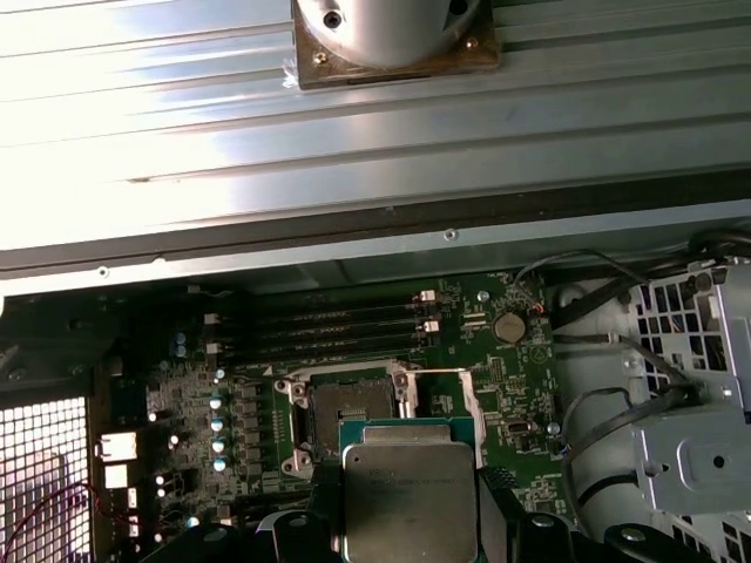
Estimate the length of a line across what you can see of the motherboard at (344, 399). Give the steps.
True span ~ 28.5 cm
Endpoints: (146, 407), (556, 392)
Span in pixels = sqrt((556 - 146)**2 + (407 - 392)**2) = 410 px
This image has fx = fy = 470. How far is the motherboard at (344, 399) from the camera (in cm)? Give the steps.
Distance from the camera = focal length * true span / span in pixels = 470 * 28.5 / 410 = 32.7 cm
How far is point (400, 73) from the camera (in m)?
0.34
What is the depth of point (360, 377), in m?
0.32
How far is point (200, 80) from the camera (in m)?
0.36
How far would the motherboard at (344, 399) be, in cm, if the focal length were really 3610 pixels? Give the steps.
Distance from the camera = focal length * true span / span in pixels = 3610 * 28.5 / 410 = 250.9 cm
